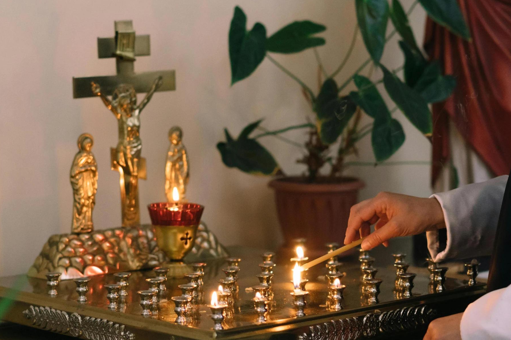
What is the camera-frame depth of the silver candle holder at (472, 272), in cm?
225.7
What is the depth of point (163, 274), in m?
2.21
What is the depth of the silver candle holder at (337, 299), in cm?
212.5
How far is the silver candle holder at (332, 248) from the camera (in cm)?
237.0
